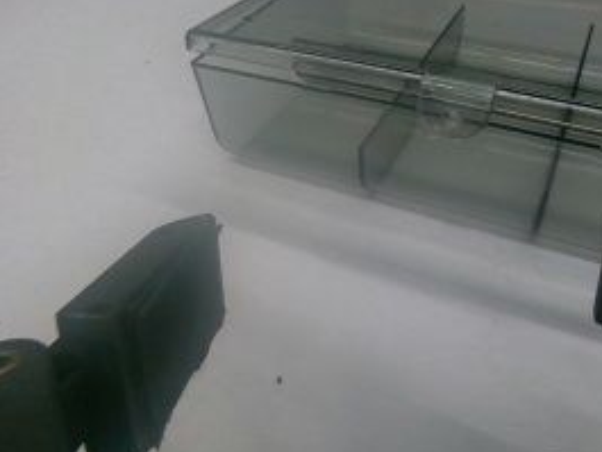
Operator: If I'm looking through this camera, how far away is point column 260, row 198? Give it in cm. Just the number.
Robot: 18.6
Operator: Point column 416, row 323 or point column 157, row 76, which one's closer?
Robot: point column 416, row 323
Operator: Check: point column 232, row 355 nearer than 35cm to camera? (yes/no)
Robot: Yes
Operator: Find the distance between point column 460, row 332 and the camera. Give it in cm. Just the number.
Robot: 13.7
